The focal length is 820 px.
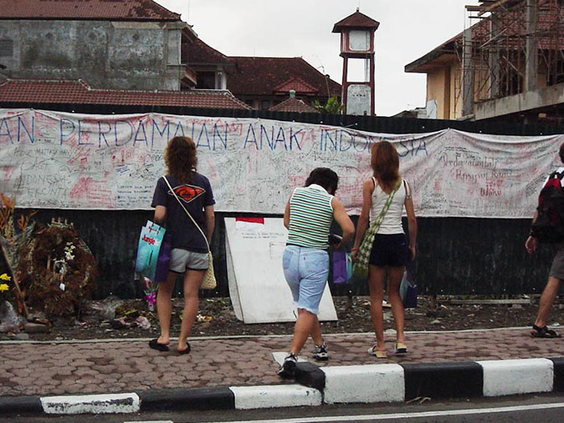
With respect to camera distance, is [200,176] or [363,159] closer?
[200,176]

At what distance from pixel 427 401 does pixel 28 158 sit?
4.91m

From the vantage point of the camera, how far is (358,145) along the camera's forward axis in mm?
9559

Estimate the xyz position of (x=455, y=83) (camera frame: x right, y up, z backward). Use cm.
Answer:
(716, 525, -3381)

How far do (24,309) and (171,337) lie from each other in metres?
1.45

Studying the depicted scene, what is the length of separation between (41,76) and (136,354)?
4653 centimetres

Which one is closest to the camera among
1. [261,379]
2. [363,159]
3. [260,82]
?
[261,379]

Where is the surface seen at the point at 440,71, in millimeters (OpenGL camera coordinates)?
(7046, 6259, -36656)

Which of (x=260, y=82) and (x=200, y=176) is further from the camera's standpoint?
(x=260, y=82)

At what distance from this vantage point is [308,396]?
5.94m

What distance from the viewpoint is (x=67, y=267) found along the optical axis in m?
8.38

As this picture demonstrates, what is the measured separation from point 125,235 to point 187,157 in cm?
233

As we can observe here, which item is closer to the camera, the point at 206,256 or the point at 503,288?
the point at 206,256

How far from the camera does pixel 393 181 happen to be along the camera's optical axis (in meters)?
6.98

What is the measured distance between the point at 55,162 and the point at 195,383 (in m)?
3.67

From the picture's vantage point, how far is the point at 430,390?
20.8 ft

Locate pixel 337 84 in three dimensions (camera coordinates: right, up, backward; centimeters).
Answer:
(489, 1118, -7241)

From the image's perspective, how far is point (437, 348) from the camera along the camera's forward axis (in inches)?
292

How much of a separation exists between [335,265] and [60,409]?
255 centimetres

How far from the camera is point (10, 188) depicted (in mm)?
8635

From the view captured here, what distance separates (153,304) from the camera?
8745 millimetres

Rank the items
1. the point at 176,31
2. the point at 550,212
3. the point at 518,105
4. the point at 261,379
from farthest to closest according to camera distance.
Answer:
the point at 176,31 → the point at 518,105 → the point at 550,212 → the point at 261,379

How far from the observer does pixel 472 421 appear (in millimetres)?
5585
